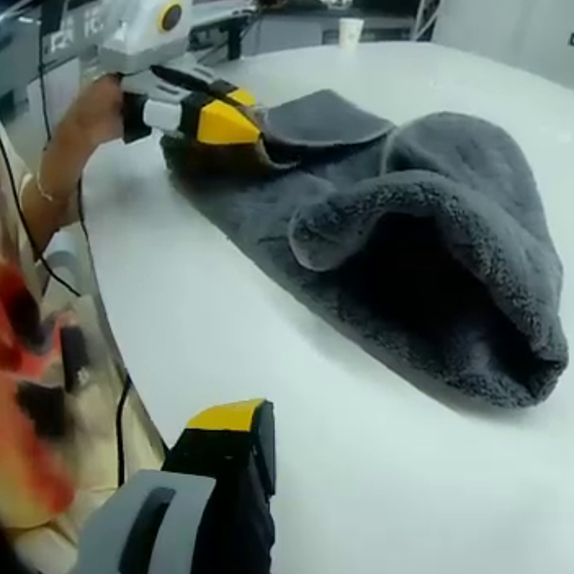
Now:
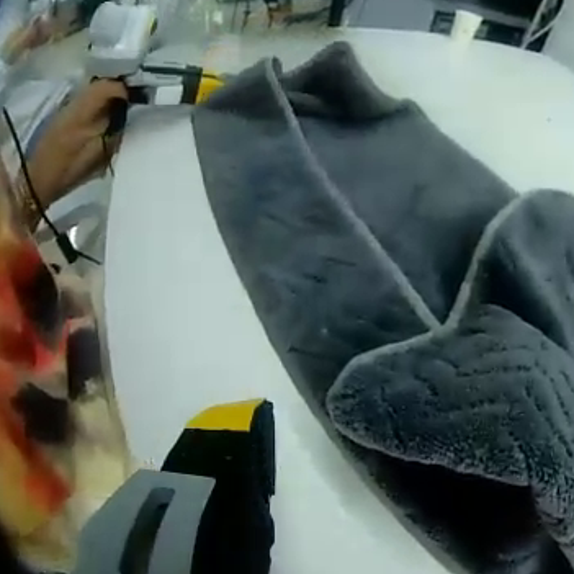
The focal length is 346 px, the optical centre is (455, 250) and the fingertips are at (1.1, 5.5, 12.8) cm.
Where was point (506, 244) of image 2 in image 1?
[405, 144]
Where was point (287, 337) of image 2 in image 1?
[254, 236]
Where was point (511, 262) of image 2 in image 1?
[411, 154]
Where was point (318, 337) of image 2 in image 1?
[279, 227]
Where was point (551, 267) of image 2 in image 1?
[446, 156]
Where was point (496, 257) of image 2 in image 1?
[399, 153]
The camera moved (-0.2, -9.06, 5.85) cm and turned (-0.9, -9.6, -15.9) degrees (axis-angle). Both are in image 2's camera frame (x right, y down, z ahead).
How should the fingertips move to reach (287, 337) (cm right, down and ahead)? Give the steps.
Match in image 1: (254, 236)
Lens distortion: too large to triangulate
Estimated depth ≈ 16.4 cm
Right of the camera ≈ -9.0 cm
Down from the camera ≈ 4.7 cm
Offset = (right, down, depth) − fingertips = (-9.0, 4.7, 16.4) − (1.1, 5.5, 12.8) = (-10.1, -0.8, 3.6) cm
Would closing now pinch that exact spot? no
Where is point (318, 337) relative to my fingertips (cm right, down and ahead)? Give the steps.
Match in image 1: (279, 227)
Lens distortion: too large to triangulate
Estimated depth ≈ 16.9 cm
Right of the camera ≈ -7.3 cm
Down from the camera ≈ 4.6 cm
Offset = (right, down, depth) − fingertips = (-7.3, 4.6, 16.9) − (1.1, 5.5, 12.8) = (-8.4, -0.9, 4.1) cm
Would closing now pinch that exact spot? no
